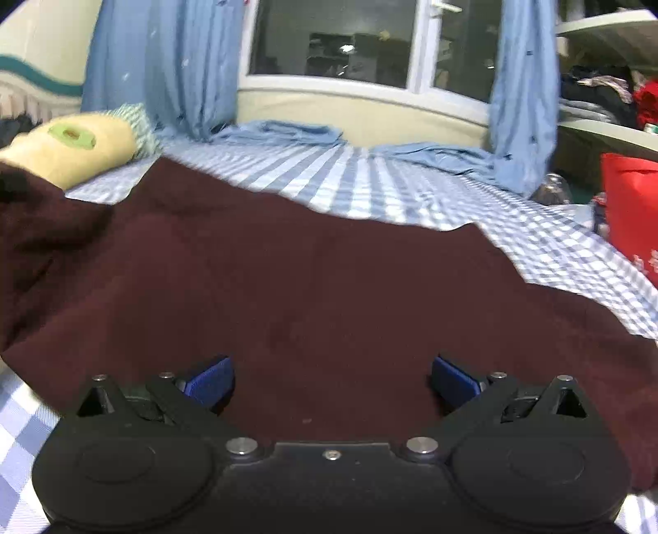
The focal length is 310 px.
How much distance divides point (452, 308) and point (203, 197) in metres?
0.29

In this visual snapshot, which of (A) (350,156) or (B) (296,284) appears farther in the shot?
(A) (350,156)

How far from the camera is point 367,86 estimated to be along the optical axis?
1.13 meters

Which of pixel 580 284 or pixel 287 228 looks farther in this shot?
pixel 580 284

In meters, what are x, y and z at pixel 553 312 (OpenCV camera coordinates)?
(0.208, 0.028, 0.236)

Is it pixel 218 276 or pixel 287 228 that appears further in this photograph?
pixel 287 228

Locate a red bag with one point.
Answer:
[629,206]

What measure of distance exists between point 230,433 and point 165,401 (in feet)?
0.08

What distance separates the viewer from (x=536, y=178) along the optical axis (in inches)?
35.54

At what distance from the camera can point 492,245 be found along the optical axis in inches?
12.82

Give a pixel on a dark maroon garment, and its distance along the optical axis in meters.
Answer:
(321, 284), 0.248 meters

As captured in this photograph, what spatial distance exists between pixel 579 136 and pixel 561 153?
0.474 ft

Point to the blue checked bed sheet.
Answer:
[535, 247]

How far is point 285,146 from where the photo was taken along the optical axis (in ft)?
3.56

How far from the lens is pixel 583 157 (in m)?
1.00

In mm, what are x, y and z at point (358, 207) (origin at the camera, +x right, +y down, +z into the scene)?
(41, -122, 487)

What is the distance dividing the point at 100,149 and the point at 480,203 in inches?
38.30

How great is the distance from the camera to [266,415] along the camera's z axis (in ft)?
0.44

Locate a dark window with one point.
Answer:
(337, 41)

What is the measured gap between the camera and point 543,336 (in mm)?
207

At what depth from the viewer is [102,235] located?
0.26 meters
